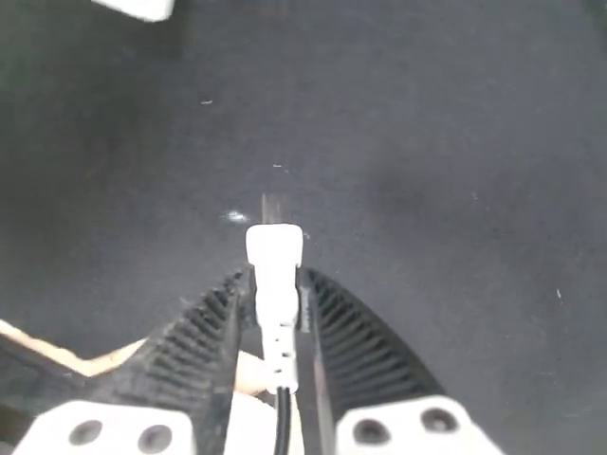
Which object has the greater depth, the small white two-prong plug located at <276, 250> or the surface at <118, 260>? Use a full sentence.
Depth comparison of the small white two-prong plug located at <276, 250> and the surface at <118, 260>: the farther is the surface at <118, 260>.

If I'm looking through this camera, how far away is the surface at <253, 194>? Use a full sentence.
The estimated depth of the surface at <253, 194> from the camera is 7.3 inches.

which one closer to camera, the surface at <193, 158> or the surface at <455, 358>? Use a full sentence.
Of the surface at <193, 158> and the surface at <455, 358>, the one in front from the camera's view is the surface at <193, 158>.

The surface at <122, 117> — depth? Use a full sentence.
The surface at <122, 117> appears at a camera distance of 6.9 inches.

